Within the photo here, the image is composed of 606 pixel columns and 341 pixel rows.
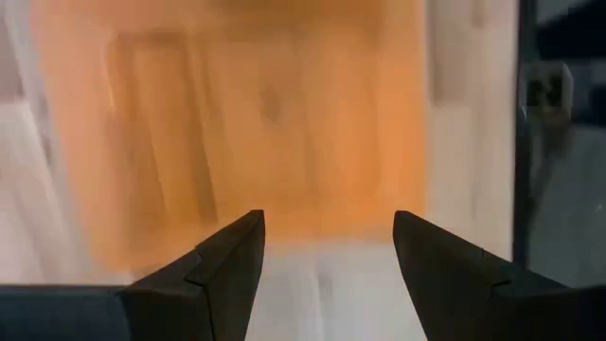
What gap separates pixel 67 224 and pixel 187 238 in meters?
0.105

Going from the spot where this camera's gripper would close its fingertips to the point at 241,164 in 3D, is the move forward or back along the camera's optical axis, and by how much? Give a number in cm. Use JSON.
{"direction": "forward", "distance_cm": 17.9}

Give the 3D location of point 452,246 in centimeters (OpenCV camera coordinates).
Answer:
(3.7, 1.8, 7.6)

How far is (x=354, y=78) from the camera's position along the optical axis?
0.938 ft

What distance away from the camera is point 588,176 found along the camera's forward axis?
0.325 metres

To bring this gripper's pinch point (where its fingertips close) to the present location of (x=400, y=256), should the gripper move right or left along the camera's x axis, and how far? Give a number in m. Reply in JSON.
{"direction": "right", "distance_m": 0.021}

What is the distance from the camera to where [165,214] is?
287mm

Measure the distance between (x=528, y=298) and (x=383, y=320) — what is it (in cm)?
33.9

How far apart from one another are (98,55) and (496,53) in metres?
0.368

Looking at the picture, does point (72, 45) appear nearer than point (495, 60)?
Yes

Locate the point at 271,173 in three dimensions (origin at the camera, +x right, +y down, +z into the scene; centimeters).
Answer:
(-3.2, 0.0, 29.5)

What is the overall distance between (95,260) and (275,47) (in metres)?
0.258

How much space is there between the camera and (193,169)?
28.4cm

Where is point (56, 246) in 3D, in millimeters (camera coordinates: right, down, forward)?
(-227, 67, 277)

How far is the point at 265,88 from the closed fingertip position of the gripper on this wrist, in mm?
197

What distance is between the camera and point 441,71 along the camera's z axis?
11.78 inches

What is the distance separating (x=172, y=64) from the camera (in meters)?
0.261

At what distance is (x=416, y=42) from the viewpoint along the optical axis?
0.288 m

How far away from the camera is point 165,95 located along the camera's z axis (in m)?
0.266

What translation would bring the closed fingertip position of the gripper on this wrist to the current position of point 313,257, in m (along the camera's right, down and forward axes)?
(-0.001, 0.068, 0.210)

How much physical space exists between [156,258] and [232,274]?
0.261 m

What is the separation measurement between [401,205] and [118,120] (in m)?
0.281

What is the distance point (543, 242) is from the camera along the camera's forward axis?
1.191 feet

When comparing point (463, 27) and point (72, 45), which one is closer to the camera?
point (72, 45)
